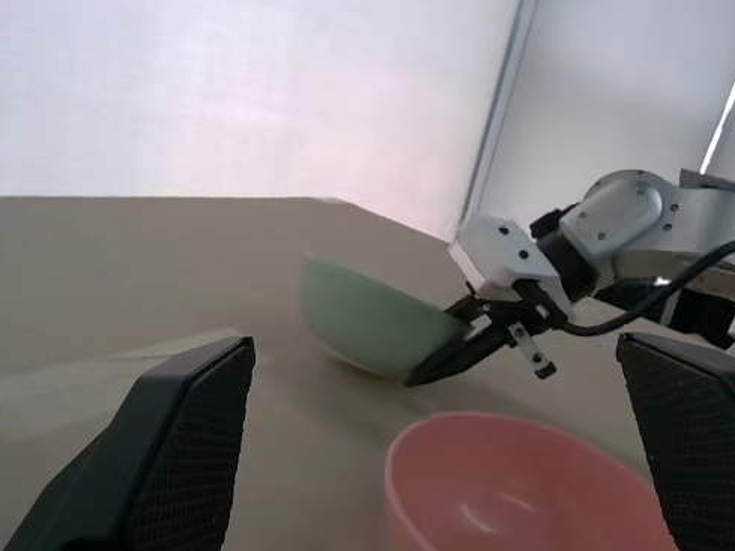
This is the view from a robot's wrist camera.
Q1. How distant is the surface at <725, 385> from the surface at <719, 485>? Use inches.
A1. About 0.5in.

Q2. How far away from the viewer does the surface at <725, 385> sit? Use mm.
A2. About 72mm.

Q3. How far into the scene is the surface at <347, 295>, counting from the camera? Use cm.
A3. About 39.1cm.

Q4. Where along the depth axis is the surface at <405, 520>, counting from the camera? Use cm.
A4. About 21.9cm.

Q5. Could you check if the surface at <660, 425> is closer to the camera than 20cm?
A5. Yes.

